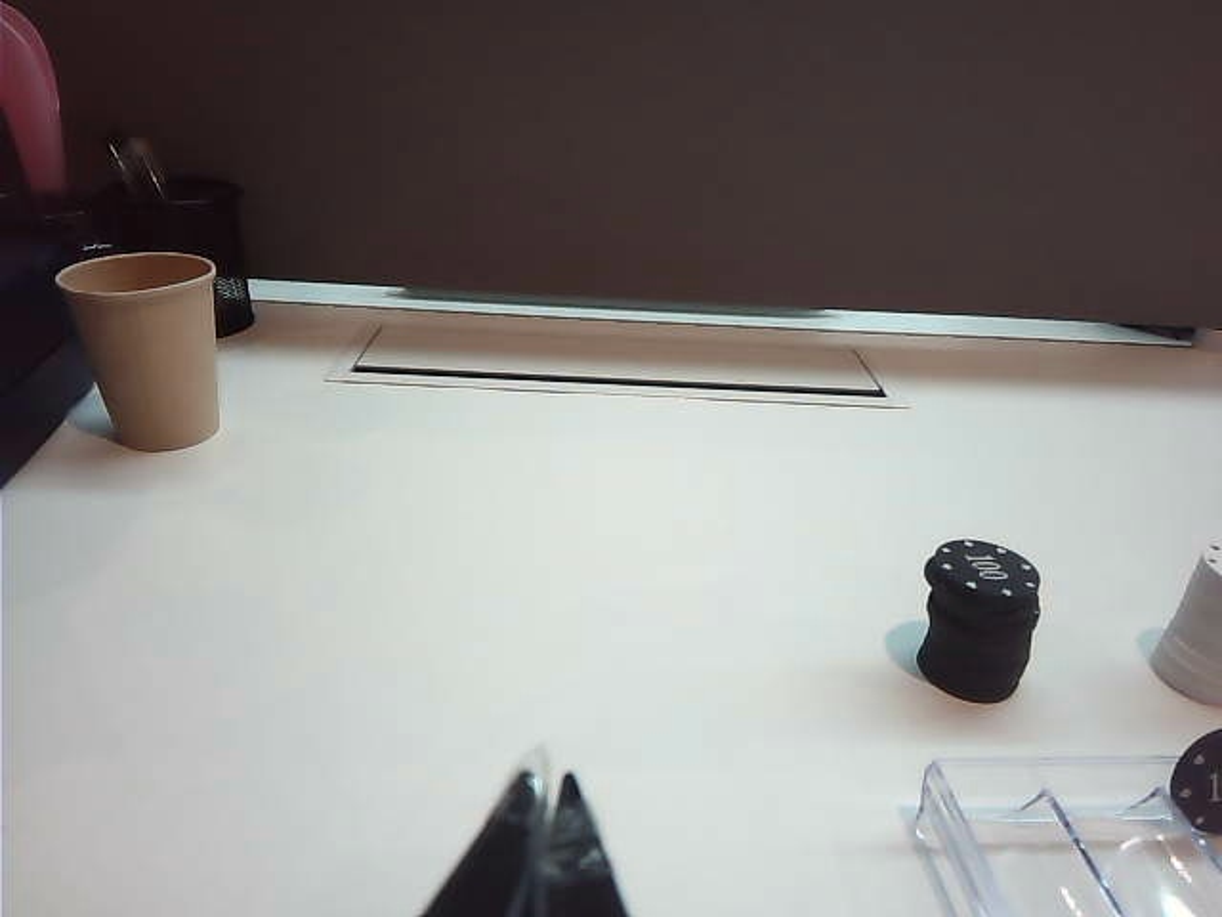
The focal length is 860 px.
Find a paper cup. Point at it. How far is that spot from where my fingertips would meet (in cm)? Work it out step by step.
Where the fingertips would meet: at (542, 808), depth ≈ 9.5 cm
Paper cup: at (142, 306), depth ≈ 43.4 cm
Forward = object depth - fingertip depth = 43.4 - 9.5 = 33.9 cm
Right of the fingertips ≈ -23.2 cm
Down from the fingertips ≈ -11.5 cm
Total distance = √(forward² + right² + down²) = √(33.9² + (-23.2)² + (-11.5)²) = 42.7 cm
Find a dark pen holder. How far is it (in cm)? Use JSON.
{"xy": [197, 220], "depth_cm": 59.4}
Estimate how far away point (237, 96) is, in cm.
62.8
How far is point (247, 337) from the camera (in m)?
0.642
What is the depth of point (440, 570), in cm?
39.8
